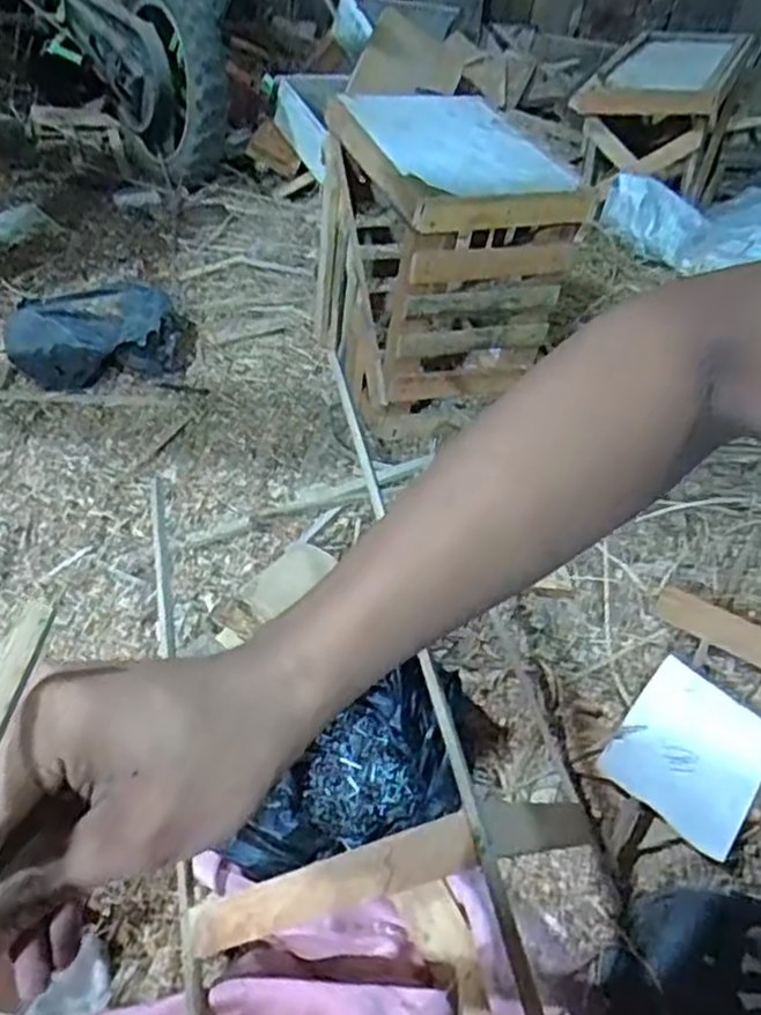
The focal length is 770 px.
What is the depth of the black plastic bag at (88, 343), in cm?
101.4
